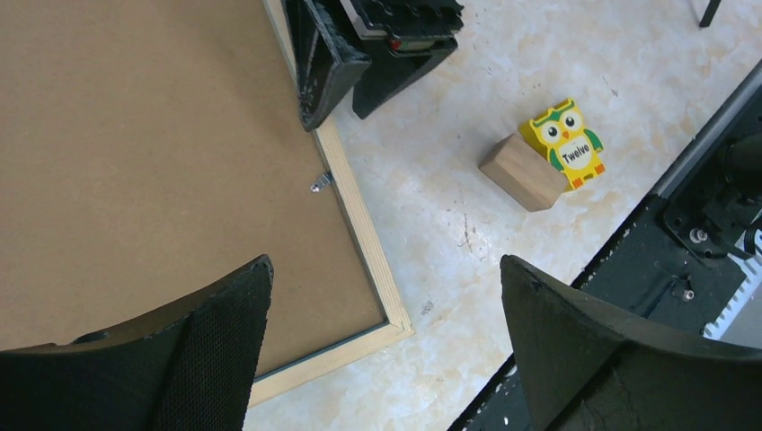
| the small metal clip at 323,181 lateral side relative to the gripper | left |
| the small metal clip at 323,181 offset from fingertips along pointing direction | 5.1 in |
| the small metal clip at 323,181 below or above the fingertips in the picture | above |
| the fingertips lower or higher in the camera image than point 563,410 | higher |
